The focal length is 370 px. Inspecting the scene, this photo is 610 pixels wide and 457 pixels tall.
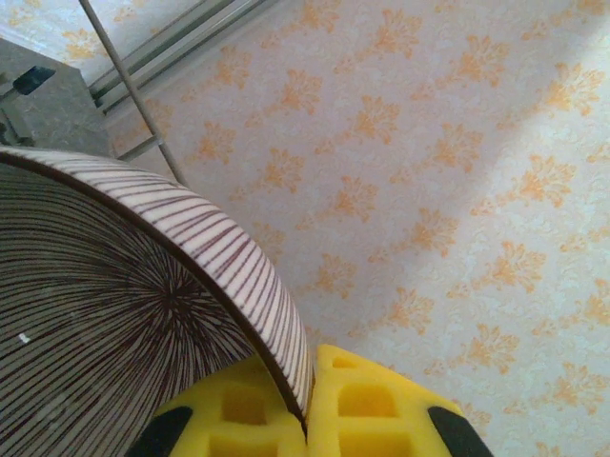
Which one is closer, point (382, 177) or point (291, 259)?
point (382, 177)

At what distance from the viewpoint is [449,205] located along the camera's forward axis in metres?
0.408

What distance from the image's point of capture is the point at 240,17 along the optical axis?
43.6 centimetres

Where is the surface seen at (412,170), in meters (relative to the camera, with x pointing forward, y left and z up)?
(0.415, -0.115, 0.061)

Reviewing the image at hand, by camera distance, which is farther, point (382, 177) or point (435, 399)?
point (382, 177)

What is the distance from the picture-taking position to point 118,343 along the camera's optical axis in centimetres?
13.2

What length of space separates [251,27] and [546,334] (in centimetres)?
48.4

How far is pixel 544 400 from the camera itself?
1.304 feet

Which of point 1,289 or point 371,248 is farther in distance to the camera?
point 371,248

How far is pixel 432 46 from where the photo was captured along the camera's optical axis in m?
0.400

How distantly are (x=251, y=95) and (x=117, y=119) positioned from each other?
19.2 cm

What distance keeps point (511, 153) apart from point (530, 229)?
0.083 m

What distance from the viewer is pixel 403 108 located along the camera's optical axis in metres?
0.412

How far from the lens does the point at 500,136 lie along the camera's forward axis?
0.390 meters

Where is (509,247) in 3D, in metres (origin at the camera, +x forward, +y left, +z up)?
(0.395, -0.214, -0.023)

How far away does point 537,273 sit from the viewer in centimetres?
39.1

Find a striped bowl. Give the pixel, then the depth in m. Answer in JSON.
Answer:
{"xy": [115, 325], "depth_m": 0.132}
